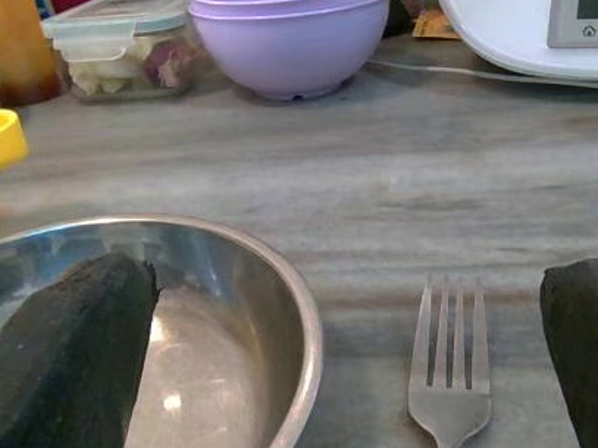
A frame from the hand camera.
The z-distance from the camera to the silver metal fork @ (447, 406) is 17cm.
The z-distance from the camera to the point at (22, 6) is 45cm.
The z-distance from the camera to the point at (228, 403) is 17cm.
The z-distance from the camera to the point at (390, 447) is 16cm.
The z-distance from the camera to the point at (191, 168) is 34cm.
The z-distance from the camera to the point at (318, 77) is 40cm.
